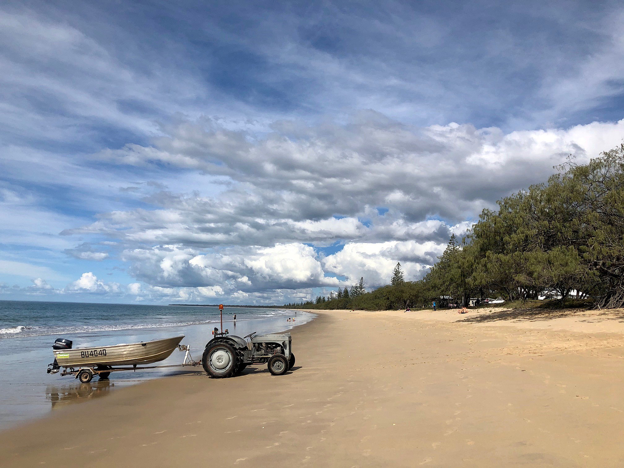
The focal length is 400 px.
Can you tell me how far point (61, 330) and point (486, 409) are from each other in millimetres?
41968

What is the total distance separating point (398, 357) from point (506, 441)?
8.60 meters

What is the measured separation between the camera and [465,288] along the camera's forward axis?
49000 millimetres

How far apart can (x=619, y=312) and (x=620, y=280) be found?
2.48 metres

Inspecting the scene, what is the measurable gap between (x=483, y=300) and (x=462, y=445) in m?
72.6

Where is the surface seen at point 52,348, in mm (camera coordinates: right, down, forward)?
(-14286, 6305, 21891)

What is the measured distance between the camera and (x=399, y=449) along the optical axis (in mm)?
5359

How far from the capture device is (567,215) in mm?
23578

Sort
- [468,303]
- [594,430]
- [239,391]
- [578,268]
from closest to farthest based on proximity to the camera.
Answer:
[594,430] → [239,391] → [578,268] → [468,303]

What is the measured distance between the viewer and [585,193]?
23375 mm

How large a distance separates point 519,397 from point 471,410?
1.19 m

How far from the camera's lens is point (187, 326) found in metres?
45.0

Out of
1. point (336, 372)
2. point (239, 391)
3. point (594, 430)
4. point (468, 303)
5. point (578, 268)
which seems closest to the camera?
point (594, 430)

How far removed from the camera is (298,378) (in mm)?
11227

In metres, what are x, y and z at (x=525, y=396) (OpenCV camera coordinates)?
(3.94, 2.99, 7.34)

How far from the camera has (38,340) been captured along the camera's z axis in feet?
87.9

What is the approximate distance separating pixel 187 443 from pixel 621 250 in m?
22.5

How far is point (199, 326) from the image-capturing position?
153ft

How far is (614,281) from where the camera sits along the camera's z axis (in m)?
23.8

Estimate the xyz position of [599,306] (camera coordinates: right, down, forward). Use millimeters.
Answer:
(17410, 4411, 24094)

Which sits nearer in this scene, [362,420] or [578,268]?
[362,420]

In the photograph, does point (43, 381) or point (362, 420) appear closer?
point (362, 420)

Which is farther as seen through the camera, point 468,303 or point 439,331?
point 468,303
